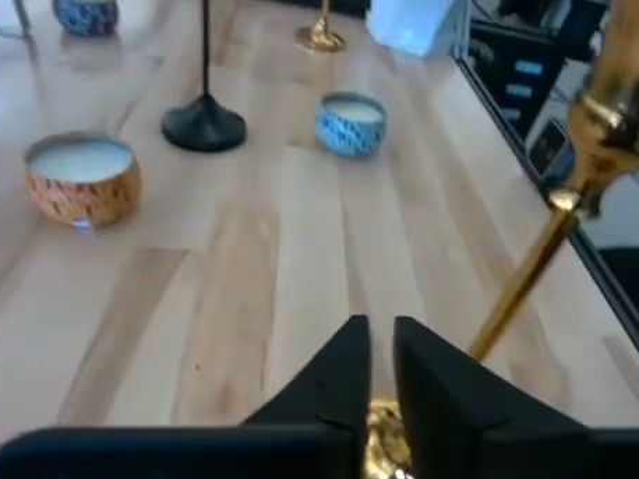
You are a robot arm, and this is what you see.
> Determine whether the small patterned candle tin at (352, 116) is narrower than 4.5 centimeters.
Nope.
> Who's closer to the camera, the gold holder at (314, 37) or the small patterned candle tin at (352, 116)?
The small patterned candle tin.
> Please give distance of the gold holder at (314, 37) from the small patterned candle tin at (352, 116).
26 centimeters.
